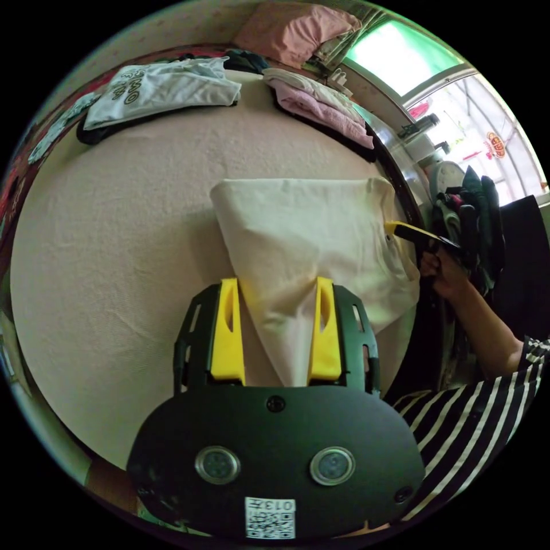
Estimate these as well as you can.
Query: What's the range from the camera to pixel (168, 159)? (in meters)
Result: It's 0.150 meters away.
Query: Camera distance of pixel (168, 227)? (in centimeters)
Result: Approximately 14.8 centimeters.
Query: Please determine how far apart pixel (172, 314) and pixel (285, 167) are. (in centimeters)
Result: Roughly 25.7 centimeters in a straight line.
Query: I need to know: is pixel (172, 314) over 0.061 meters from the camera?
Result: Yes.
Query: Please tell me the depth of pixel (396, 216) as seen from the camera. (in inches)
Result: 13.8 inches.
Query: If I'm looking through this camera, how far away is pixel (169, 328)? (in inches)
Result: Maybe 5.4 inches.
